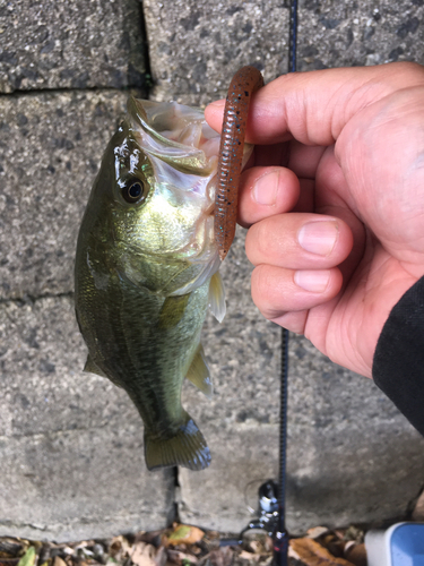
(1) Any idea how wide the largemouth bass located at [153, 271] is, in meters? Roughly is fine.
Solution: Around 0.06 meters across.
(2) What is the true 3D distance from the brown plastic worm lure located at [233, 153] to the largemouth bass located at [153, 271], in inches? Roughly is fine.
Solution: I get 2 inches.
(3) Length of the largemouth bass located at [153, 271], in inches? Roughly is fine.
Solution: Looks like 6 inches.
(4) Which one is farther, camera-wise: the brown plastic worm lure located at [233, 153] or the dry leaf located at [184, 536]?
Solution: That's the dry leaf.
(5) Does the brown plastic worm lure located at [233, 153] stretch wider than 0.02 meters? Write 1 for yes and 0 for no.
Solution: 0
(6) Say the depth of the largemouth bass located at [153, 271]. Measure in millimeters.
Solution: Roughly 219 millimeters from the viewpoint.
